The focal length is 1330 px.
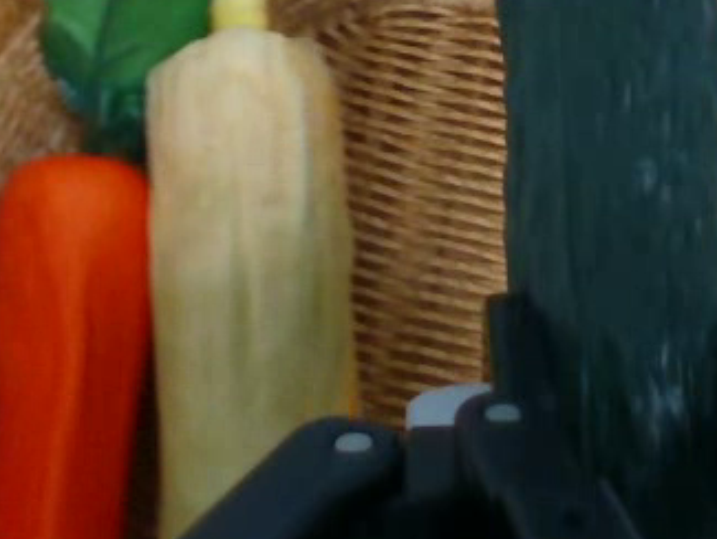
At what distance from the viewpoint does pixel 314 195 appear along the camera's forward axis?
0.338 m

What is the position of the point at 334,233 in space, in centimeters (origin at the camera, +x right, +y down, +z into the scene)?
(-0.6, -0.9, 34.2)

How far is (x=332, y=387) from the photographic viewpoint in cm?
33.1

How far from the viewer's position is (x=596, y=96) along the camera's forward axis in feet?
0.560

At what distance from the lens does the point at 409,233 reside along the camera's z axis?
1.254ft

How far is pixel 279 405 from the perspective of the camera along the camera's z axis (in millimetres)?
323

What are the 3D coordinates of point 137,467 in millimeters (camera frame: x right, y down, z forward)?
(-59, 53, 367)

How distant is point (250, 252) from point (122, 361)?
0.050m

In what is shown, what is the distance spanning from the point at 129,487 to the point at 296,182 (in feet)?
0.315

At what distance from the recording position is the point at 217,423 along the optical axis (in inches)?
12.71

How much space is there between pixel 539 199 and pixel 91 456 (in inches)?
8.00

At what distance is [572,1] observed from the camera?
0.172m

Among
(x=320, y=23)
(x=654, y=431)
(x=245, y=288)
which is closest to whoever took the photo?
(x=654, y=431)

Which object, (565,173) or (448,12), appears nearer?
(565,173)

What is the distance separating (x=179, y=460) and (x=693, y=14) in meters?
0.195

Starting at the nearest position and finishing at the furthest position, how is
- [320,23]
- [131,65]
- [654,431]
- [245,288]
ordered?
1. [654,431]
2. [245,288]
3. [131,65]
4. [320,23]

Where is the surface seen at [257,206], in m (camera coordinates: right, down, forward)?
(-0.025, -0.016, 0.334)

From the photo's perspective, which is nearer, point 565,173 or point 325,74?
point 565,173

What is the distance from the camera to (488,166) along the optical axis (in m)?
0.387

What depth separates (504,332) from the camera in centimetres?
17.2

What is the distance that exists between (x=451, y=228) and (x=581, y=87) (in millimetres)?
210

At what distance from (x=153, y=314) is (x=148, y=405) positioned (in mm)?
27

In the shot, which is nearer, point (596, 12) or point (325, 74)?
point (596, 12)
